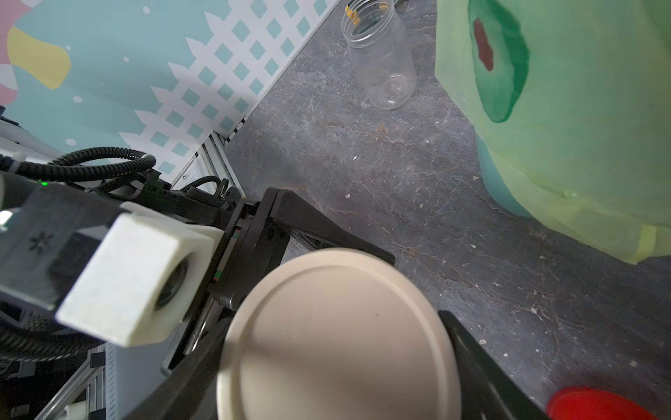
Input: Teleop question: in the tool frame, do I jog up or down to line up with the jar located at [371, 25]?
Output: up
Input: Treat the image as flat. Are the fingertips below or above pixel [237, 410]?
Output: Above
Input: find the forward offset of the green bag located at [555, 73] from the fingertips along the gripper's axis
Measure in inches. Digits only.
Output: 1.0
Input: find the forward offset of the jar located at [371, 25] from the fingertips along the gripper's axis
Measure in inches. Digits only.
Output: 11.0
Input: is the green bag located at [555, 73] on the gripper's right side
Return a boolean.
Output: True
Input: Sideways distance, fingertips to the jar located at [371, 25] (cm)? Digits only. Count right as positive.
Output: +4.7
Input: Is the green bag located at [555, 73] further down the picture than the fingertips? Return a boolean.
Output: False
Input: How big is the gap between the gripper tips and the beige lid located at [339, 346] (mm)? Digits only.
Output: 20
